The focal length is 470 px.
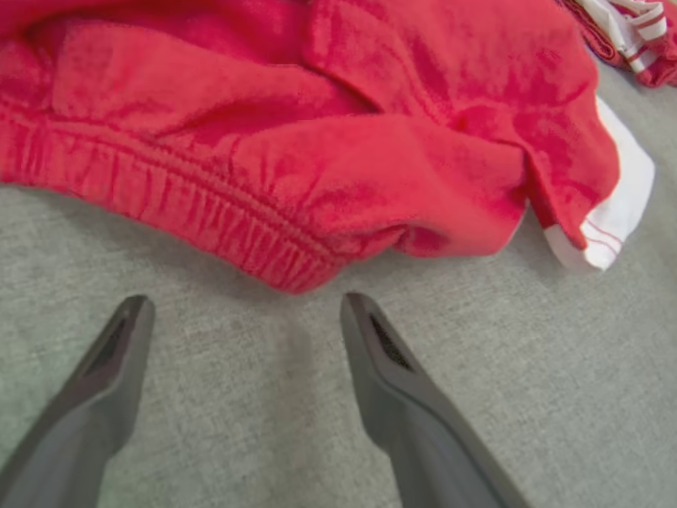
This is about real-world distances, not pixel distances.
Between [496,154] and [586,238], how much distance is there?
45 millimetres

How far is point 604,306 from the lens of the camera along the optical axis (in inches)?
7.70

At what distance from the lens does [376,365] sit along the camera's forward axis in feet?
0.28

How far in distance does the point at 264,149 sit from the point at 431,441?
65 mm

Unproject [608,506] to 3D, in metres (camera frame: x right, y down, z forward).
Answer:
(0.075, 0.072, 0.151)

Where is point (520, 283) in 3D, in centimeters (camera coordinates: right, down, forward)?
(6.1, 1.0, 17.8)

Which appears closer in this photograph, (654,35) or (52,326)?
(52,326)

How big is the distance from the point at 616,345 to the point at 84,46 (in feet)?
0.64

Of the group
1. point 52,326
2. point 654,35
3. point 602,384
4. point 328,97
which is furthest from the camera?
point 654,35

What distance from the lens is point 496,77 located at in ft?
0.50

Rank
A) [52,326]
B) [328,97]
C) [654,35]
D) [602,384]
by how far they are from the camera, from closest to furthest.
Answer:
[52,326] < [328,97] < [602,384] < [654,35]

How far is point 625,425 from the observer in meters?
0.17

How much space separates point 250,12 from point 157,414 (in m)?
0.10

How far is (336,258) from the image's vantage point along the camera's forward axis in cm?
11.4

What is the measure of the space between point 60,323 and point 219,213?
0.04 m

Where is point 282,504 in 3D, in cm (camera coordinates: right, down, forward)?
(-1.2, 5.2, 9.8)

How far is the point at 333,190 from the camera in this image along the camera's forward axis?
0.11 metres

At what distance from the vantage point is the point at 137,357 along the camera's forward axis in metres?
0.08

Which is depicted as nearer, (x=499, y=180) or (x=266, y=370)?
(x=266, y=370)

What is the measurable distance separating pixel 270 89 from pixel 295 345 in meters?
0.06

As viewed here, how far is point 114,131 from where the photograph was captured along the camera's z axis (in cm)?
9.4

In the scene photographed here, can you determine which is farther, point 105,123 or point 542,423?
point 542,423

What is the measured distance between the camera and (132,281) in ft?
0.33
